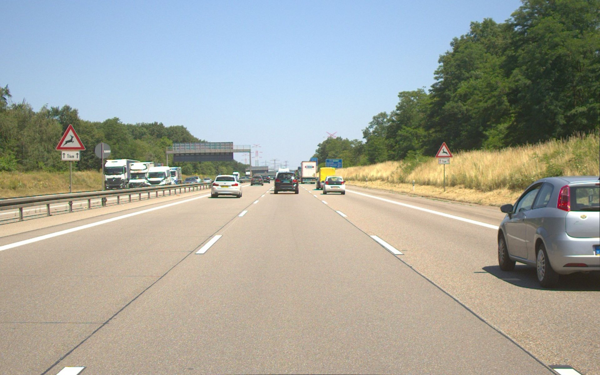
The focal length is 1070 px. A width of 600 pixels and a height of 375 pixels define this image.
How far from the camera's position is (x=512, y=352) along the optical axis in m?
9.16

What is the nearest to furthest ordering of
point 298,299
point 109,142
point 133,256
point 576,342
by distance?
1. point 576,342
2. point 298,299
3. point 133,256
4. point 109,142

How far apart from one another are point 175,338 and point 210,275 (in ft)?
19.4

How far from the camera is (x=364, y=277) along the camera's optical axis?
1557 cm

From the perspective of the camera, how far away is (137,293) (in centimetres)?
1328

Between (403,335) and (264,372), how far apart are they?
2.30m

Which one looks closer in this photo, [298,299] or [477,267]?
[298,299]

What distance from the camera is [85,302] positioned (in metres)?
12.3

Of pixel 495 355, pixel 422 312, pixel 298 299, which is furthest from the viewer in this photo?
pixel 298 299

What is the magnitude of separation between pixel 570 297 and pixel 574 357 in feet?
14.5

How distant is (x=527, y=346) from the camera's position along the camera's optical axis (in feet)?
30.6

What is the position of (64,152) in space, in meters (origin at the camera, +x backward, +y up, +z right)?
(-43.23, 1.25, -9.42)

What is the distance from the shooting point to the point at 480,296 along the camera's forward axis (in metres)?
13.3

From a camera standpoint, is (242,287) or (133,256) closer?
(242,287)

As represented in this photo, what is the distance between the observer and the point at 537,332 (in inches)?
402

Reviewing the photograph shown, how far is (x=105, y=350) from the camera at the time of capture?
29.9 ft

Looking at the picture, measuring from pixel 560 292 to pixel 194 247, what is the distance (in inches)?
369

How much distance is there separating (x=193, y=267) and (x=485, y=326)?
7416 millimetres

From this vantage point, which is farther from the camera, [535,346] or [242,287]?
[242,287]

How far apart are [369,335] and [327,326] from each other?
61 centimetres

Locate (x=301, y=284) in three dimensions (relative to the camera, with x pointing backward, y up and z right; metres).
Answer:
(-14.54, -1.36, 0.05)

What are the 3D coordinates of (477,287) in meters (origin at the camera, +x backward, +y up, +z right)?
(-14.21, -1.37, 2.39)

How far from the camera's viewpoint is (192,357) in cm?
878
